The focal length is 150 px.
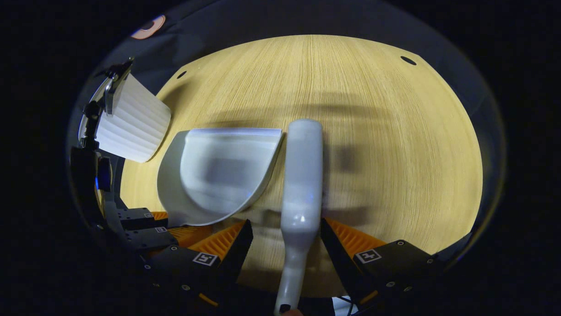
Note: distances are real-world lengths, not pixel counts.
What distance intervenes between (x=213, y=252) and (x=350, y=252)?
0.093 metres

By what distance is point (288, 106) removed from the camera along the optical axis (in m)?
0.184

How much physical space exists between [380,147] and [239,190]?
0.560 feet

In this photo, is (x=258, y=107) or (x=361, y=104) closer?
(x=361, y=104)

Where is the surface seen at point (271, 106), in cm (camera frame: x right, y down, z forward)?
(-1.2, -8.1, 19.0)

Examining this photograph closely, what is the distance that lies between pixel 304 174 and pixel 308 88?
0.152 metres

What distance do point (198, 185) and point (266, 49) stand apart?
1.187 ft

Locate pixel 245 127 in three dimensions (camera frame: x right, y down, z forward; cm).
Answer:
(-4.6, -4.6, 18.7)

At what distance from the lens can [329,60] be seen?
20.5cm

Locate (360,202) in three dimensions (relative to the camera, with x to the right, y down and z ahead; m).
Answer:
(0.080, 0.051, 0.125)

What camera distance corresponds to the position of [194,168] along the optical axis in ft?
0.594

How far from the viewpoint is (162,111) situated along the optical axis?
0.217m

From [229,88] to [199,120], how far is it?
0.085m

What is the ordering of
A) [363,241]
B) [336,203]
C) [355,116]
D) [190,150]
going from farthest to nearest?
[190,150] → [355,116] → [336,203] → [363,241]

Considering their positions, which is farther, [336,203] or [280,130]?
[280,130]

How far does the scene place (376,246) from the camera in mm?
69

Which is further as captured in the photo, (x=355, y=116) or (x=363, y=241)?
(x=355, y=116)

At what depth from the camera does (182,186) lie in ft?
0.574

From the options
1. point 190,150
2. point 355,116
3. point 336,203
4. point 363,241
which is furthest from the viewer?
point 190,150

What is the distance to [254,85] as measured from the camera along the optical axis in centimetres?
21.5

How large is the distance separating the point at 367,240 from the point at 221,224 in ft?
0.507

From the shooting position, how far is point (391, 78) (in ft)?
0.542

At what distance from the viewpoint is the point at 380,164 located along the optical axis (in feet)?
0.434
